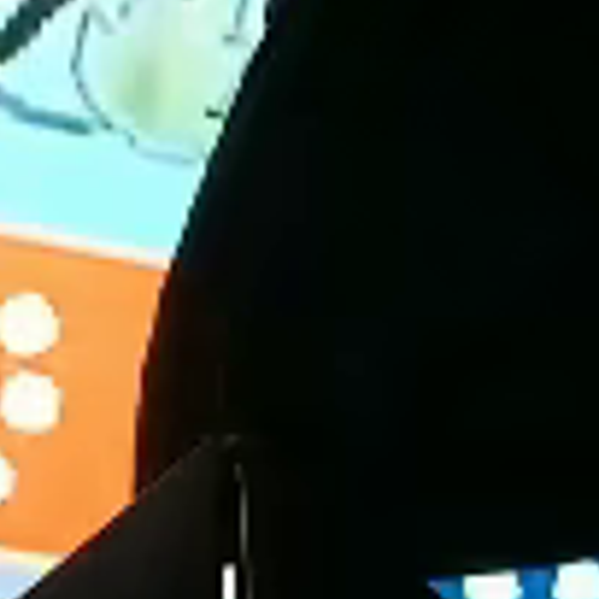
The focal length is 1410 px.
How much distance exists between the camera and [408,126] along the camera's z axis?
0.294 meters

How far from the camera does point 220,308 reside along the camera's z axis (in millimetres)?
284

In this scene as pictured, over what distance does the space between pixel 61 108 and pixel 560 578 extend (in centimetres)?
16.0

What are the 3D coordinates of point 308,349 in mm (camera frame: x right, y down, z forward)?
(2, 10, 286)

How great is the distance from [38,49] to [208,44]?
0.039 metres

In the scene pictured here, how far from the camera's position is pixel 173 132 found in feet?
1.051

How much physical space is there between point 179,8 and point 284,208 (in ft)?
0.205

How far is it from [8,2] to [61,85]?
22mm

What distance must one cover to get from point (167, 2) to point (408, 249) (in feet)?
0.269

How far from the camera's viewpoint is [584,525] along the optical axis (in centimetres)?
28.1

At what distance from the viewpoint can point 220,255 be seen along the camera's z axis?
0.286 m

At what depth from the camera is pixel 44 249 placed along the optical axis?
0.315 m

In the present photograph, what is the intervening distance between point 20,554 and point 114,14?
124 millimetres

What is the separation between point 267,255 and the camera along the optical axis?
28.6 cm

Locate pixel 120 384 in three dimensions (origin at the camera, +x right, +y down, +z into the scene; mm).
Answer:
(-41, 19, 320)

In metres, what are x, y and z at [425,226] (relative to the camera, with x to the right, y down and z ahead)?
(0.026, -0.015, 0.294)

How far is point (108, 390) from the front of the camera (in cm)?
32.0

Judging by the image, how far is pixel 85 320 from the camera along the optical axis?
0.318 m
